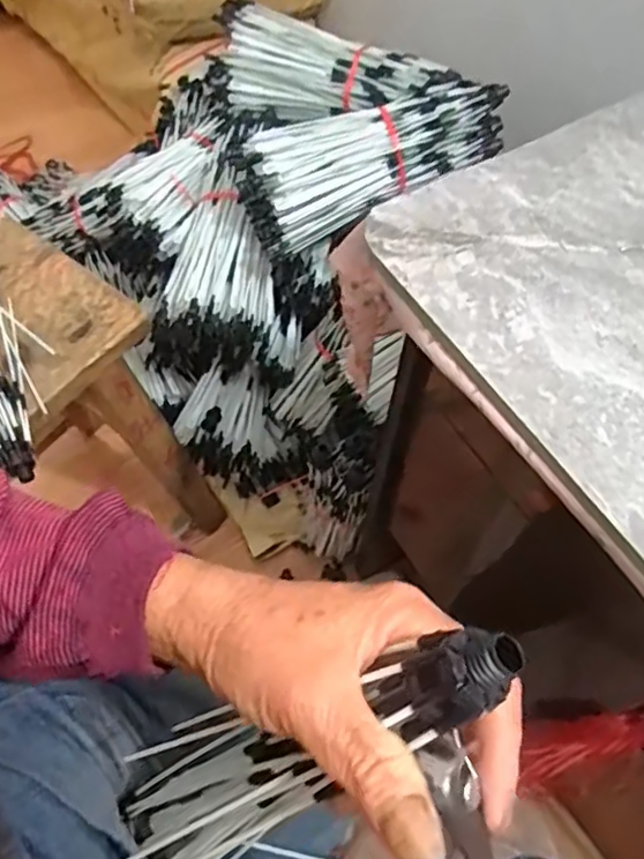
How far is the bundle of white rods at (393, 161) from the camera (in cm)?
81.6
